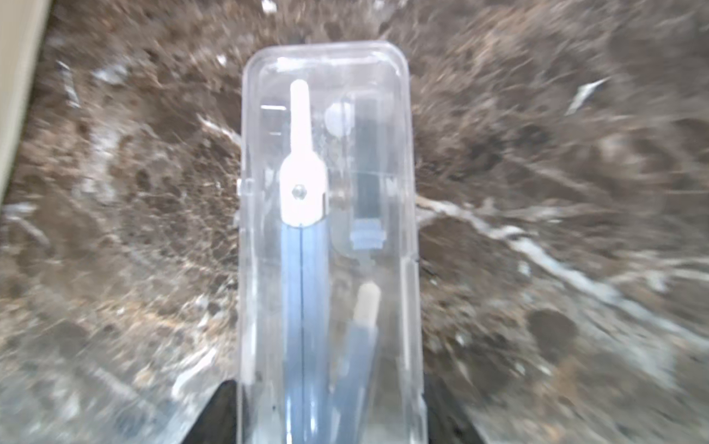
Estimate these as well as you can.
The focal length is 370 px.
Input: How far from the camera would you say the point at (581, 197) is? I need it in inches. No need to be exact. Tell me briefly.
Output: Roughly 6 inches from the viewpoint.
Input: How far is the point at (591, 169) from me, looking through this camera? I need it in inches. No need to be exact. Answer in a sentence.
Output: That's 6 inches.
Input: Please tell me the depth of the point at (442, 319) as seen from the camera. I need it in inches. No need to be exact. Tell me briefly.
Output: Approximately 6 inches.
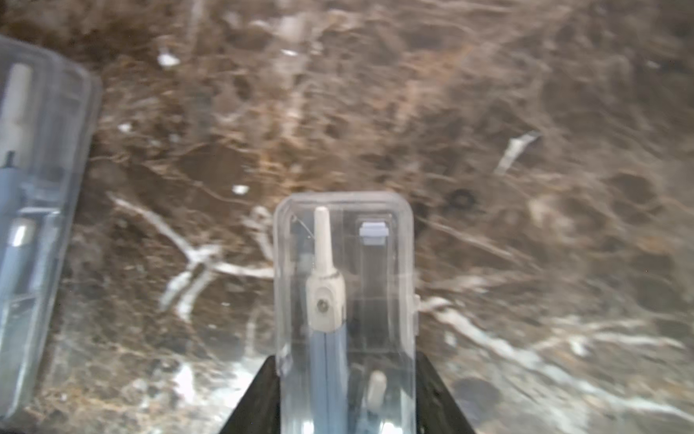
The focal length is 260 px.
Input: How far from the camera would you say the point at (634, 52) is? I need it in inches. No need to be exact. Tell me briefly.
Output: Roughly 3 inches from the viewpoint.
Input: How far is the point at (516, 372) from me, looking through this camera? I need it in inches. No need to be exact. Answer in a sentence.
Output: That's 4 inches.
Input: Please tell me the depth of the point at (565, 154) as seen from the camera. I need it in inches. No need to be exact. Tell me briefly.
Output: Approximately 4 inches.
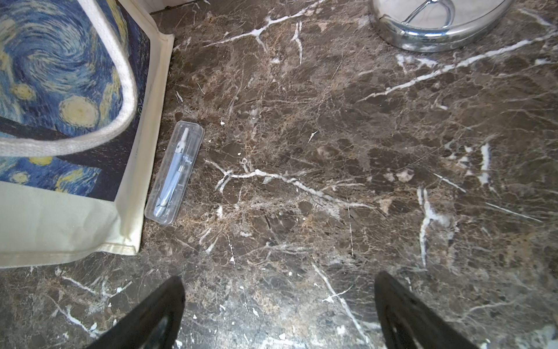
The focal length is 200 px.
Input: How far from the camera would you say the point at (396, 312) is? I need it in inches. No need to be exact. Tell me briefly.
Output: Roughly 3 inches from the viewpoint.
Input: How far is the point at (486, 188) from me, looking through this camera? I need it in inches. No need to be exact. Answer in a sentence.
Output: That's 7 inches.
Input: Please tell me the depth of the point at (341, 96) as seen from the camera. I need it in inches. No need to be exact. Tell me briefly.
Output: Approximately 10 inches.
